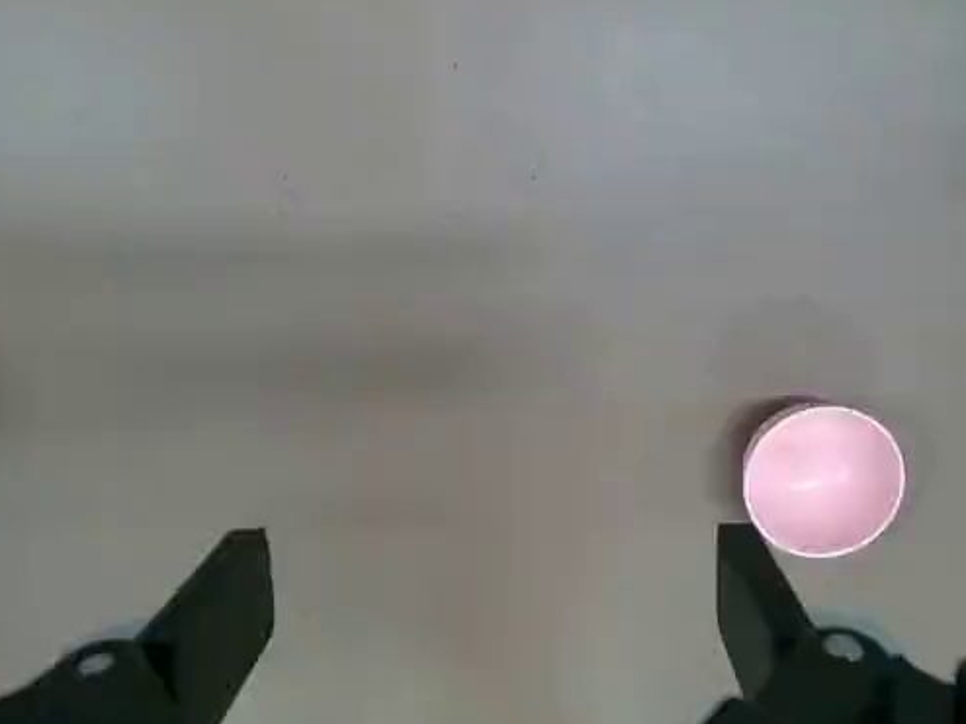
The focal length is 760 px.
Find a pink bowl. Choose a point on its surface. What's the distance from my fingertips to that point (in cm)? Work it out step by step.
Where the fingertips would meet: at (500, 530), depth ≈ 15.6 cm
Pink bowl: at (824, 478), depth ≈ 61.3 cm
Ahead = object depth − fingertip depth = 61.3 − 15.6 = 45.7 cm
Right of the fingertips ≈ 23.8 cm
Down from the fingertips ≈ 11.9 cm
Straight-line distance = √(ahead² + right² + down²) = √(45.7² + 23.8² + 11.9²) = 52.9 cm
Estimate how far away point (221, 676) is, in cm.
11.8
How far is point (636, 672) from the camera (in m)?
0.649
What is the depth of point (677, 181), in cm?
58.2
